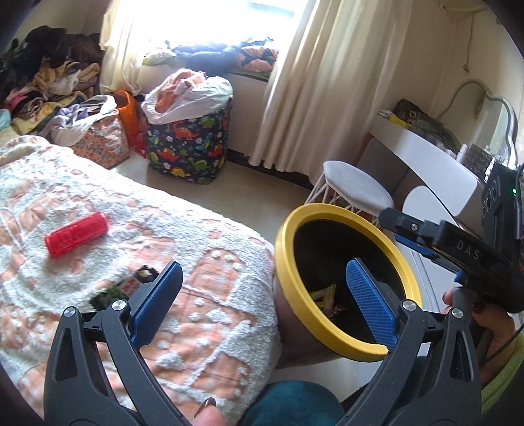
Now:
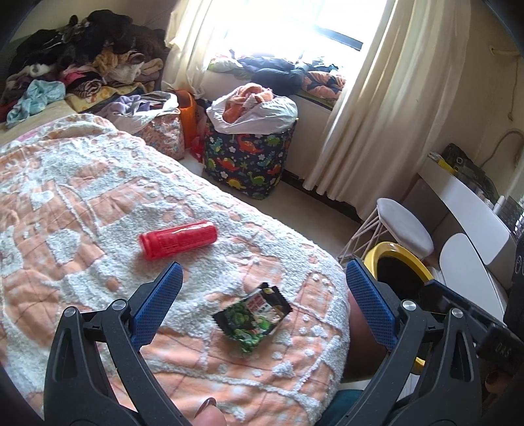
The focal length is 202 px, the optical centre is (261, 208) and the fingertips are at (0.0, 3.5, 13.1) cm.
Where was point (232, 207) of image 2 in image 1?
[132, 194]
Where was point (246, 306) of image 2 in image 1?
[122, 291]
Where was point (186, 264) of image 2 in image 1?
[83, 256]
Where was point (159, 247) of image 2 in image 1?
[56, 244]
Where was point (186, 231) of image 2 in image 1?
[78, 225]
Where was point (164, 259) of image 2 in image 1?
[68, 255]
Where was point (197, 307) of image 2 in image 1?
[88, 296]
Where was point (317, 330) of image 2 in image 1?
[215, 315]
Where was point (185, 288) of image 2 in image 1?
[80, 279]
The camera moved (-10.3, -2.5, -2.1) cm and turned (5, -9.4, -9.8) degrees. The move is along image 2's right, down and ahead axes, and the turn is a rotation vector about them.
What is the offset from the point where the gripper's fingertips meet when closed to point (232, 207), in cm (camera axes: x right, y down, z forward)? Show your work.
Match in image 1: (132, 194)
Lens distortion: too large to triangulate
Depth ≈ 31.4 cm
Right of the camera = (x - centre x) × depth / focal length = (232 - 261) × 31.4 / 202 = -4.5 cm
Down from the camera = (y - centre y) × depth / focal length = (207 - 208) × 31.4 / 202 = -0.2 cm
From the fingertips = (right, down, depth) - fingertips = (-4.5, -0.2, 31.4) - (0.0, 3.5, 13.1) = (-4.5, -3.7, 18.3) cm
If I closed now, would that point be between the fingertips? no
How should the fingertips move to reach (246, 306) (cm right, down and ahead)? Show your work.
Match in image 1: (122, 291)
Lens distortion: too large to triangulate
Depth ≈ 17.8 cm
Right of the camera ≈ -1.4 cm
Down from the camera ≈ 9.4 cm
From the fingertips = (right, down, depth) - fingertips = (-1.4, 9.4, 17.8) - (0.0, 3.5, 13.1) = (-1.4, 5.9, 4.7) cm
If I closed now, would that point be between the fingertips? no
